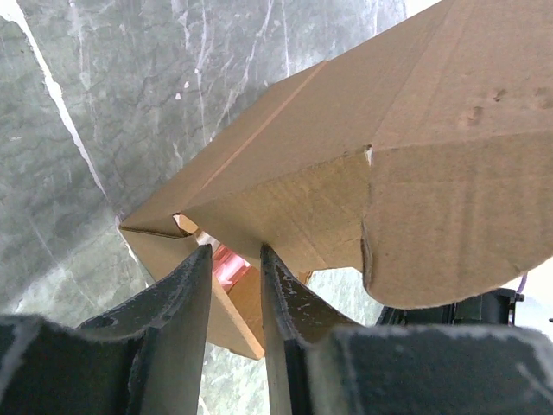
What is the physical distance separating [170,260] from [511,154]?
145 mm

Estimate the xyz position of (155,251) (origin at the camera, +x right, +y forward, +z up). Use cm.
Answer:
(-6.1, 18.2, -2.2)

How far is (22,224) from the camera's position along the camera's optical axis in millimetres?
148

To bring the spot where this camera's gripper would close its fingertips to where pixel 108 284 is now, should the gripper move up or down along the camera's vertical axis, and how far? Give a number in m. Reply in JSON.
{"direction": "down", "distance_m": 0.020}

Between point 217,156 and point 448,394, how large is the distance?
17.6 cm

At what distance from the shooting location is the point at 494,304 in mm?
501

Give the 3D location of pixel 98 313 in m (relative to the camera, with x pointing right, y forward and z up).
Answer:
(-0.088, 0.177, -0.052)

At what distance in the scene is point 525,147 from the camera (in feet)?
0.277

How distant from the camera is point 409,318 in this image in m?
0.552

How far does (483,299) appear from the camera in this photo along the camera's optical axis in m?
0.508

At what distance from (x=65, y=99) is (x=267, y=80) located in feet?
0.543

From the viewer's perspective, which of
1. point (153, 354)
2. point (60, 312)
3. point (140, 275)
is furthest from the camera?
point (140, 275)

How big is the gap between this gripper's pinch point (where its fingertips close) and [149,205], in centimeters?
6.7

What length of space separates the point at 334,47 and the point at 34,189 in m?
0.330

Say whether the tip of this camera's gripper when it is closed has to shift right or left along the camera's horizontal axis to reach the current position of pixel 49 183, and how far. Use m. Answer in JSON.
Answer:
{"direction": "left", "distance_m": 0.083}

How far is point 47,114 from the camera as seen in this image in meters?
0.155

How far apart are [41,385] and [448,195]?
0.308 ft

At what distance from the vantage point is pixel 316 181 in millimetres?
117

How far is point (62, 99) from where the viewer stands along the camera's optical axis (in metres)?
0.161

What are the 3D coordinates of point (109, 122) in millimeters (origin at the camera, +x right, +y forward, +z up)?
(-83, 180, 42)

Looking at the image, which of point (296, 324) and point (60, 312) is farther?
point (60, 312)

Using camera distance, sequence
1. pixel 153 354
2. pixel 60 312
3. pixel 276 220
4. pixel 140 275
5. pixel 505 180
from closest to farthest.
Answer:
1. pixel 153 354
2. pixel 505 180
3. pixel 276 220
4. pixel 60 312
5. pixel 140 275

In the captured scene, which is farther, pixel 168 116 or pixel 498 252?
pixel 168 116

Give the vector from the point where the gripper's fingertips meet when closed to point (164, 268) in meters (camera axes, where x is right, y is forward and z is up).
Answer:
(-0.042, 0.041, -0.013)

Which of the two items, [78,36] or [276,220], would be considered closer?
[276,220]

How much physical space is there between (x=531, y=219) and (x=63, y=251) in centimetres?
17.3

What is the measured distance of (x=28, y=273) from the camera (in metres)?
0.150
